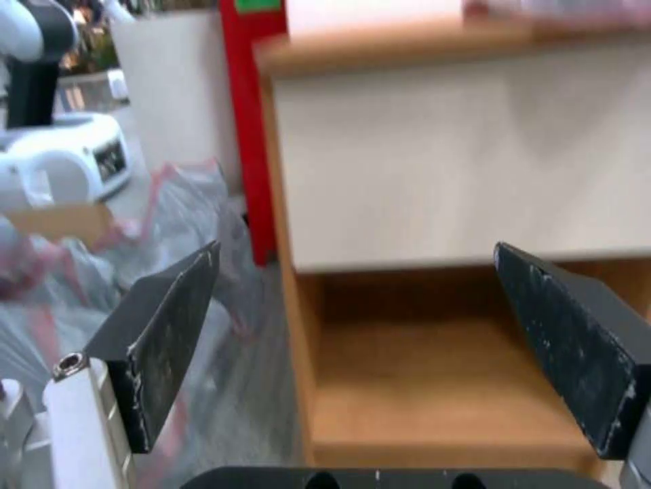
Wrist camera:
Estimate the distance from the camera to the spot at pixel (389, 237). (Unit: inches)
around 12.7 inches
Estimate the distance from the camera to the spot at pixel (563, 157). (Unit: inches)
around 11.0 inches
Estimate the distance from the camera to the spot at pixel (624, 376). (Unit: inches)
around 2.8 inches
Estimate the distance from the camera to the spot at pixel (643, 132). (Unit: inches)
around 10.5 inches
